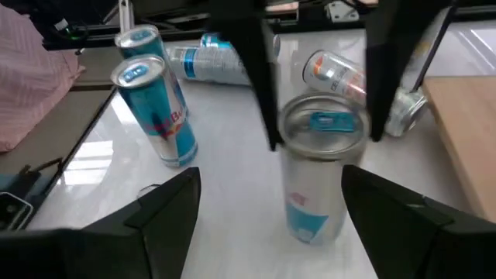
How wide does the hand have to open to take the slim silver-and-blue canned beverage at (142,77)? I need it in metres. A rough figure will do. about 0.05 metres
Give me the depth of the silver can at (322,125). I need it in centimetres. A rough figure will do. about 15 centimetres
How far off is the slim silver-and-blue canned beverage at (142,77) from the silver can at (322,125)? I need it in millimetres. about 177 millimetres
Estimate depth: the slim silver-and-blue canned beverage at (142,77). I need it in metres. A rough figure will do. about 0.24 metres
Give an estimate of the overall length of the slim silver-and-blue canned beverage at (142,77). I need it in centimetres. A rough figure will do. about 14 centimetres
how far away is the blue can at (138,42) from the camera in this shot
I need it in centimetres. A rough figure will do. about 29 centimetres
